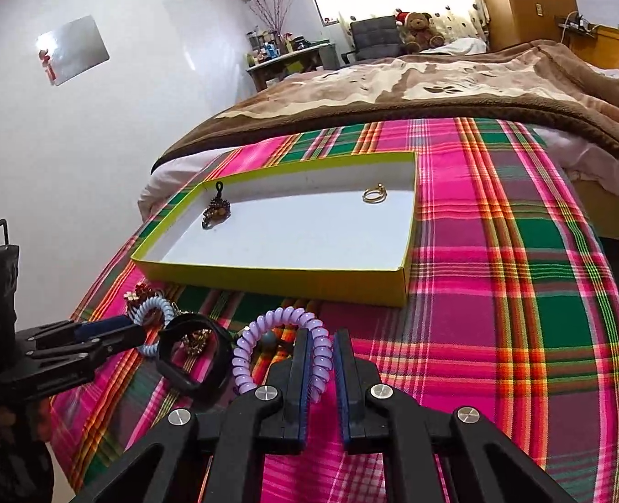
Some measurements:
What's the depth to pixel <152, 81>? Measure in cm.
Close to 136 cm.
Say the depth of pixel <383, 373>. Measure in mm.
137 mm from the camera.
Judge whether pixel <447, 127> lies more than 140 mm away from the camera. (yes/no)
Yes.
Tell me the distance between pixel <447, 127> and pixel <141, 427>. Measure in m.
Approximately 0.47 m.
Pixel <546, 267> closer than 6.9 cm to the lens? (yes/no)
No.
